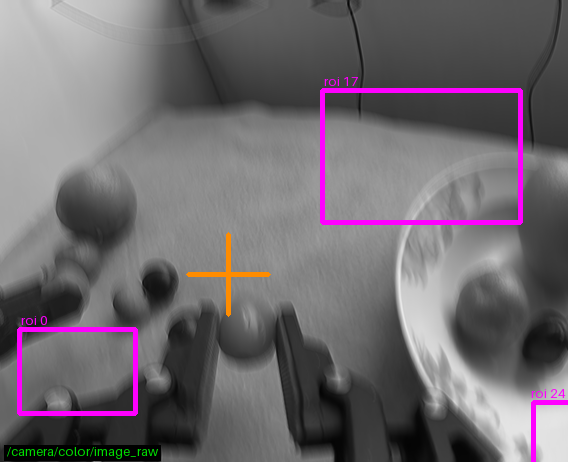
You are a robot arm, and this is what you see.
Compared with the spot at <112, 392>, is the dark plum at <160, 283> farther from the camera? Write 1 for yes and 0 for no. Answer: 1
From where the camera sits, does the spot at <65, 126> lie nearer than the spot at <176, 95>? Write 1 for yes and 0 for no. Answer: 1
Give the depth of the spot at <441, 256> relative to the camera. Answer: Approximately 0.157 m
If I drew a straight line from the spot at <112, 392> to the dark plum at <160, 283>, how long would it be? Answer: Approximately 0.077 m
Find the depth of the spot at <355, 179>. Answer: Approximately 0.238 m
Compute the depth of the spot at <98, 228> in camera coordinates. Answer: Approximately 0.233 m
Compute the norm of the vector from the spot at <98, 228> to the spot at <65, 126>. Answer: Approximately 0.185 m
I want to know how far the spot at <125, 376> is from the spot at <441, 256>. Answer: Approximately 0.192 m
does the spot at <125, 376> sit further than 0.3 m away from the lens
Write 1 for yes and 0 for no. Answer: 0
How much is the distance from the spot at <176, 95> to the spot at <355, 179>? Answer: Approximately 0.360 m
